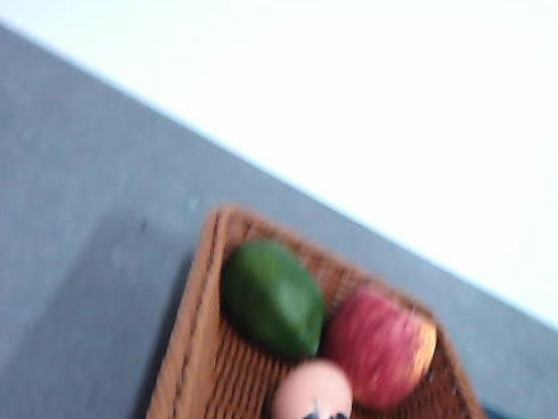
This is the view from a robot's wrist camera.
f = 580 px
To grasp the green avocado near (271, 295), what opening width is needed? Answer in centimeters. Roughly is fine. roughly 6cm
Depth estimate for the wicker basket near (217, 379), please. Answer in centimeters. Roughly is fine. Around 34cm.
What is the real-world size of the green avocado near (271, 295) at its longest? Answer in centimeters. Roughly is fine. About 8cm.
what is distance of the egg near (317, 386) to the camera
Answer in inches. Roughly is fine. It's about 12in away.
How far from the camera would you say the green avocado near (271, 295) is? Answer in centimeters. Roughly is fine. Maybe 36cm.
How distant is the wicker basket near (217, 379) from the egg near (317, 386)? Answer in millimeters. ~62mm
